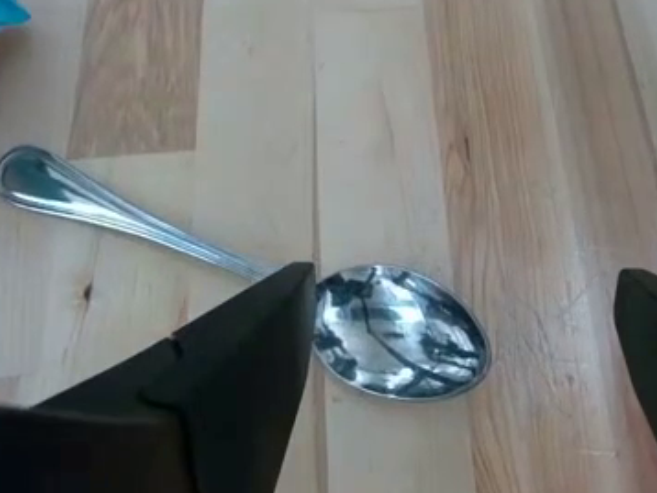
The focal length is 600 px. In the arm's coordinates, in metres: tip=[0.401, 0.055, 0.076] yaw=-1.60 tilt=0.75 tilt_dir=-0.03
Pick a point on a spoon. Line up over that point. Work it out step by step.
Spoon: pixel (378, 323)
Spot straight below the gripper: (450, 342)
Gap right in the image: about -0.021 m
Gap up in the image: about 0.005 m
Image right, in the arm's axes = (cos(yaw), sin(yaw)) = (cos(-1.60), sin(-1.60)) = (-0.029, -1.000)
Image up, in the arm's axes = (-sin(yaw), cos(yaw)) = (1.000, -0.029)
Move = gap right * image right + gap up * image up = -0.021 * (-0.029, -1.000) + 0.005 * (1.000, -0.029) = (0.006, 0.021) m
Target = tip + move = (0.401, 0.055) + (0.006, 0.021) = (0.407, 0.076) m
Length of the move = sqrt(0.006^2 + 0.021^2) = 0.022 m
Lined up before the move (within 0.02 m)? 0.022 >= 0.02, so no
